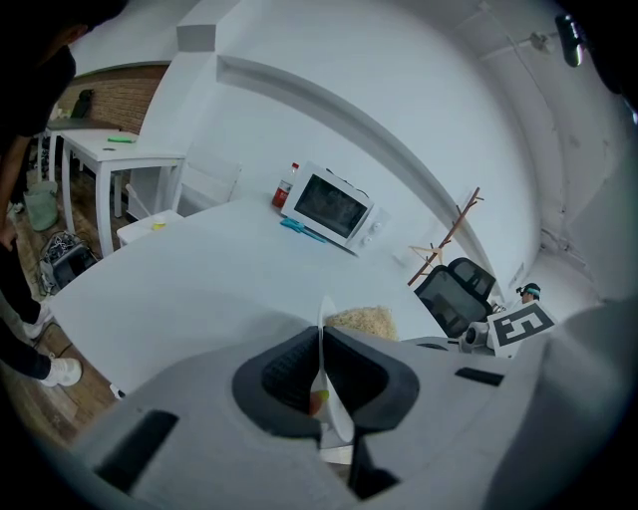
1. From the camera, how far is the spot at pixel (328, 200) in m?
About 0.586 metres
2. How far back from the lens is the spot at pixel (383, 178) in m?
About 0.987 metres
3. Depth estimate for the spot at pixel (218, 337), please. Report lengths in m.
About 0.140 metres
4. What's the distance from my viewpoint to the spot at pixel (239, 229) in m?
About 0.355 metres
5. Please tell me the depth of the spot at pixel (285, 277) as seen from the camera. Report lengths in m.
About 0.301 metres
